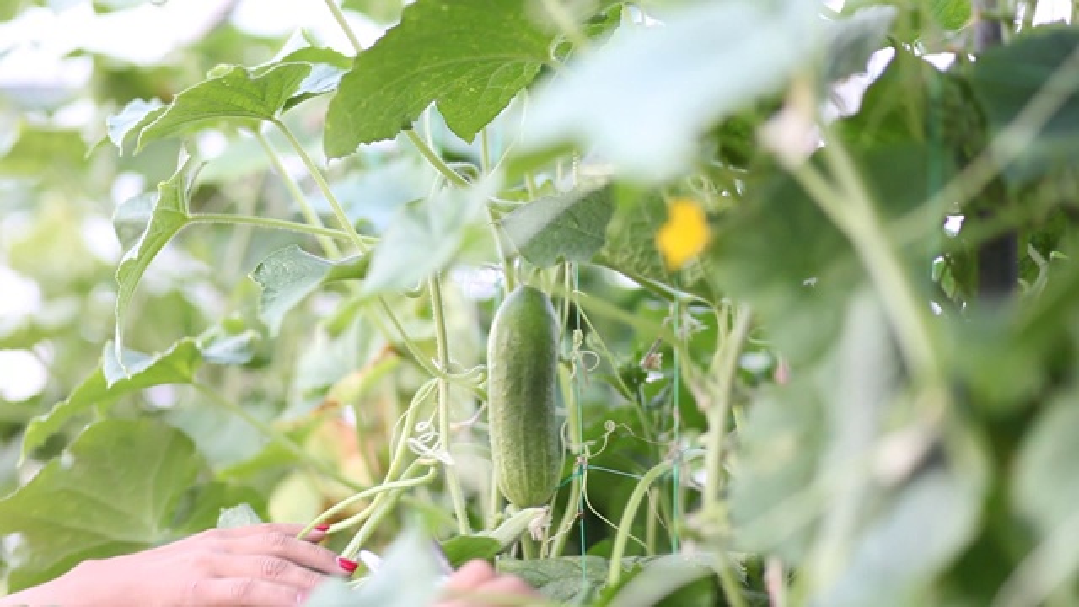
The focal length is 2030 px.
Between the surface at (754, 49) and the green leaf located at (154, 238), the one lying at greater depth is the green leaf located at (154, 238).
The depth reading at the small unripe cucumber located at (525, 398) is 52.7 inches.
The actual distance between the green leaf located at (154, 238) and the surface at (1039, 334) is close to 27.0 inches.
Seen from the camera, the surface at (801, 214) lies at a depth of 38.3 inches.
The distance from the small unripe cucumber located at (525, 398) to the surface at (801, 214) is 15.9 inches.
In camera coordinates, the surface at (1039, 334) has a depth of 35.6 inches.
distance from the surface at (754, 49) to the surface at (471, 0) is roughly 13.5 inches
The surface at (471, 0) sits 45.8 inches from the camera.
